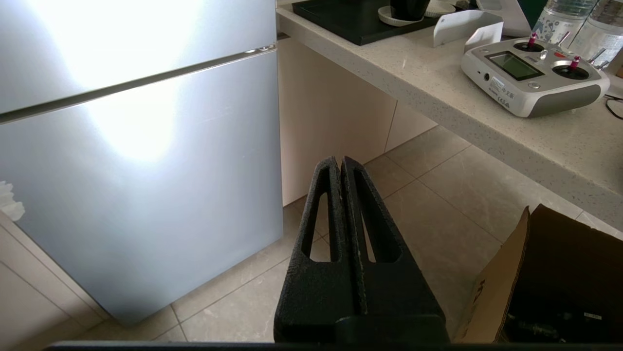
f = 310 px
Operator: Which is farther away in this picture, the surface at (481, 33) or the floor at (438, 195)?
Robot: the floor at (438, 195)
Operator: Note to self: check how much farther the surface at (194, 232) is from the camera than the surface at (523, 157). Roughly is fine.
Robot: 0.51 metres
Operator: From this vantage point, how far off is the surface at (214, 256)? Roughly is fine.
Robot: 1.07 metres
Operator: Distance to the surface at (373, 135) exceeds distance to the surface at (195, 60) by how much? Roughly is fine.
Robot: 0.73 metres
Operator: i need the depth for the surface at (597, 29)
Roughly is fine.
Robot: 0.54 metres
